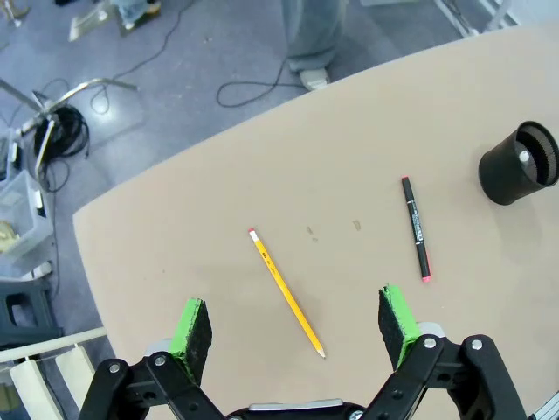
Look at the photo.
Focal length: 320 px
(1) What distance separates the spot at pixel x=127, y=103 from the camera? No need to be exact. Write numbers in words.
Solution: one hundred forty-nine centimetres
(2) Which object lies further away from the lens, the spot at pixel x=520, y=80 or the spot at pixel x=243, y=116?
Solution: the spot at pixel x=243, y=116
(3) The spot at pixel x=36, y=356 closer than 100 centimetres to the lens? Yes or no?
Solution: no
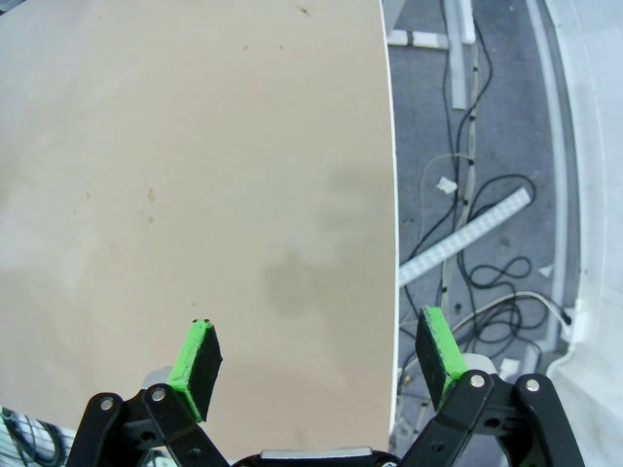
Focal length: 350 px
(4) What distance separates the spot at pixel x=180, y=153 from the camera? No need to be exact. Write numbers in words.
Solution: thirty centimetres
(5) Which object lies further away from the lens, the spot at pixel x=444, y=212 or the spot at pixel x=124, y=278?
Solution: the spot at pixel x=444, y=212
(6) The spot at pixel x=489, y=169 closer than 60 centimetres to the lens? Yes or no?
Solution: no
